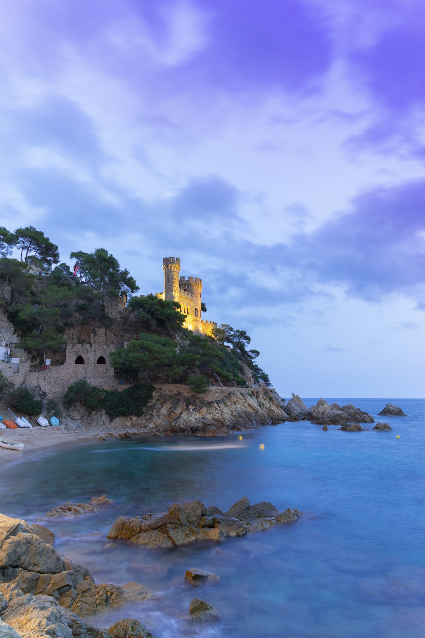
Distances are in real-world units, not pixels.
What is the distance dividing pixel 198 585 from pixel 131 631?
2.71 meters

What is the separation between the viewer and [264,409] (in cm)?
4609

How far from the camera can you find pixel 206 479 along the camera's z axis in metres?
17.6

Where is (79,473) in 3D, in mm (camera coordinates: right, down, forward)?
(-5688, 6598, 17922)

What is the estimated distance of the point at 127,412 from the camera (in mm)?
33000

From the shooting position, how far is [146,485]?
1614cm

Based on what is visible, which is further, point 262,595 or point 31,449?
point 31,449

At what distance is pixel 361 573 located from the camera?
362 inches

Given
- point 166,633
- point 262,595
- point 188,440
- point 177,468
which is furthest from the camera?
point 188,440

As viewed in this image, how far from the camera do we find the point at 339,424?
48.6 m

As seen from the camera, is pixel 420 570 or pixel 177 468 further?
pixel 177 468

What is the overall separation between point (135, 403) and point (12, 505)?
21.0m

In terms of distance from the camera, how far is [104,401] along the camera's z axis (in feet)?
106

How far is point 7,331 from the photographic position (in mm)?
33500

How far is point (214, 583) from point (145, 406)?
88.7 feet

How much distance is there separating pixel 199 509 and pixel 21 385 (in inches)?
893

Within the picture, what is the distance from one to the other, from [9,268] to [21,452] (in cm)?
1906

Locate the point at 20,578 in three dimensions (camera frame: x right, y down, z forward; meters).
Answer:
(-2.65, 3.58, 5.77)

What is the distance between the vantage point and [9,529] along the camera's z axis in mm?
6195

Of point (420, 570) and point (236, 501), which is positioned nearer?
point (420, 570)

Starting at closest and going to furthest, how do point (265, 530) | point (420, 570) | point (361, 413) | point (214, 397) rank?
point (420, 570) → point (265, 530) → point (214, 397) → point (361, 413)

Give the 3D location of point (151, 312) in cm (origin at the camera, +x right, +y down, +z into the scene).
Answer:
(-627, -63, 4303)

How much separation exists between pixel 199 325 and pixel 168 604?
50951 millimetres
